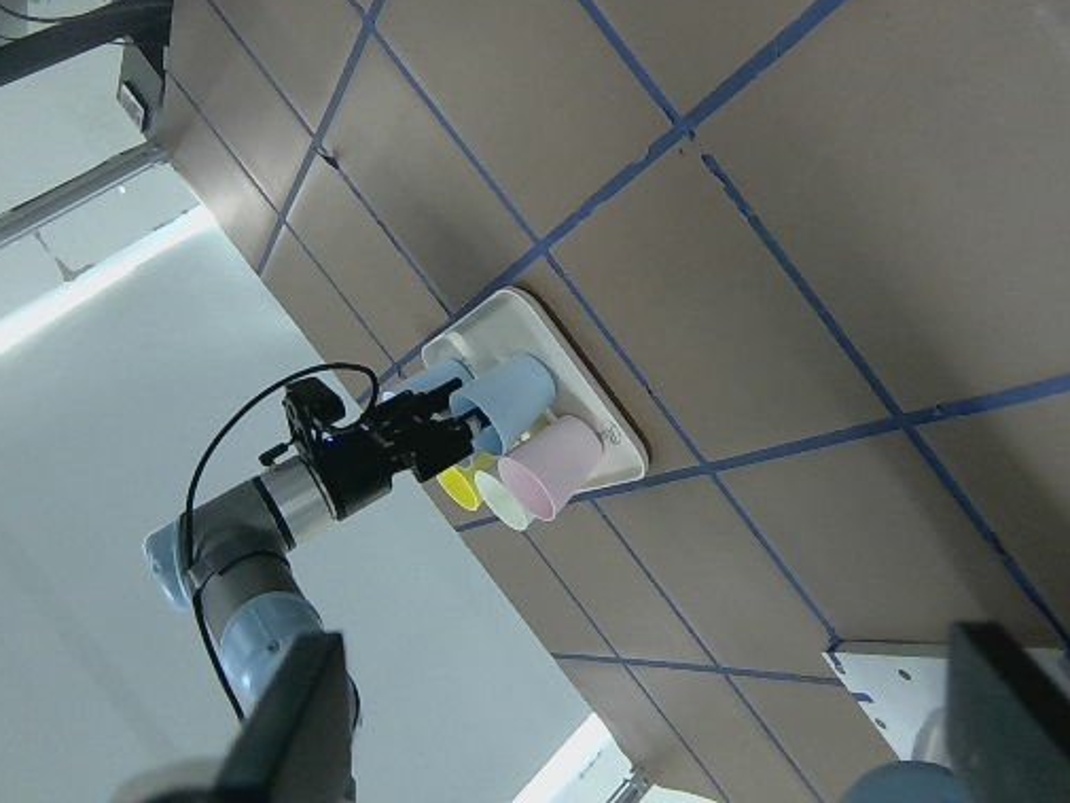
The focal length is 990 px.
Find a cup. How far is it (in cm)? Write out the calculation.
Pixel: (551, 465)
Edge pixels: (517, 497), (588, 427)
Apparent size = sqrt((588 - 517)**2 + (497 - 427)**2) = 100 px
True size ~ 9.6 cm
Depth = focal length * true size / apparent size = 990 * 9.6 / 100 = 95.0 cm
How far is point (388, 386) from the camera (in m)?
1.327
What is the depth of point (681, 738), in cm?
127.7
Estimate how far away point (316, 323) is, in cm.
138.9
